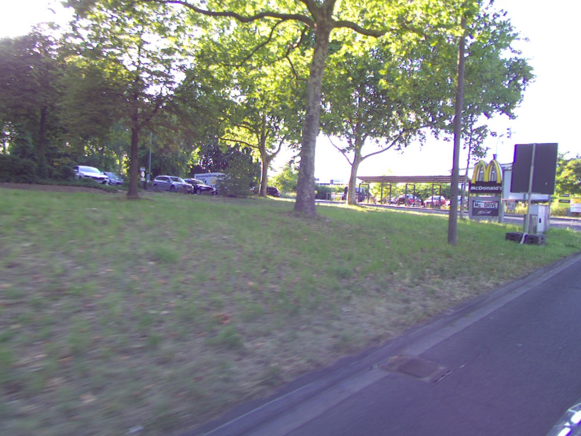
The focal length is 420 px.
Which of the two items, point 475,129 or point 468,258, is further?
point 475,129

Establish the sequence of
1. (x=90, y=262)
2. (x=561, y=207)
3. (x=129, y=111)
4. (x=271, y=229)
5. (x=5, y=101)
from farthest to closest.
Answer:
(x=561, y=207) → (x=5, y=101) → (x=129, y=111) → (x=271, y=229) → (x=90, y=262)

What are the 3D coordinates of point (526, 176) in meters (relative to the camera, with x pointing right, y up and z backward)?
(7.78, 1.36, -14.75)

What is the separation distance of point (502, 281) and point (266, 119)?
94.0 feet

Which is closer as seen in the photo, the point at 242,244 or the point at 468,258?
the point at 242,244

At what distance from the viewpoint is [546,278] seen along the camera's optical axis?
9111 mm

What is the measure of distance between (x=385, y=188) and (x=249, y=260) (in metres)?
50.1

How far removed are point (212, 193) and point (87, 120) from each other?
20.5 m

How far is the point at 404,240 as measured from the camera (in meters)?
10.6

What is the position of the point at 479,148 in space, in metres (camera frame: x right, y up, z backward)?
(9.09, 3.28, -21.19)

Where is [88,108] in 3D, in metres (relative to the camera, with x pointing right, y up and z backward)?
(-7.28, 3.78, -14.23)

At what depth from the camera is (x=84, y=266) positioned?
4875 mm

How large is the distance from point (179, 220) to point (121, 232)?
2.00m

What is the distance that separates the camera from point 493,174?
2768 centimetres

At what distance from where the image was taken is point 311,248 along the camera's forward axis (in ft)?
26.7

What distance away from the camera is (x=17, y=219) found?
5889 mm

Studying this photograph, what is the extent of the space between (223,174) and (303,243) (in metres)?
27.9

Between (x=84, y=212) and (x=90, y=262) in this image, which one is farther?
(x=84, y=212)

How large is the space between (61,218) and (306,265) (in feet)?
13.3

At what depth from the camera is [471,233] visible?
48.9ft

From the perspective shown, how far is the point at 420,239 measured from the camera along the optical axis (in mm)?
10853

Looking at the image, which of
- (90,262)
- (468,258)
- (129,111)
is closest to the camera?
(90,262)

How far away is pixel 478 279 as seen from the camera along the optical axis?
7.69m
